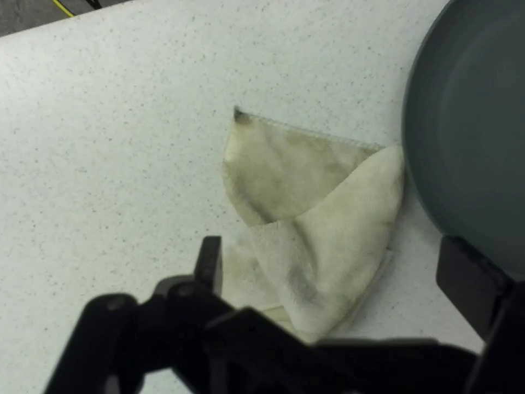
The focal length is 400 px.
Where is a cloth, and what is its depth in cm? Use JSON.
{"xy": [319, 230], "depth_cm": 32.0}
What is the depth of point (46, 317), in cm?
36.5
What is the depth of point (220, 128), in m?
0.326
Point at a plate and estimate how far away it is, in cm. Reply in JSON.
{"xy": [516, 137], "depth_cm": 31.5}
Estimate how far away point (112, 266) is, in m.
0.353
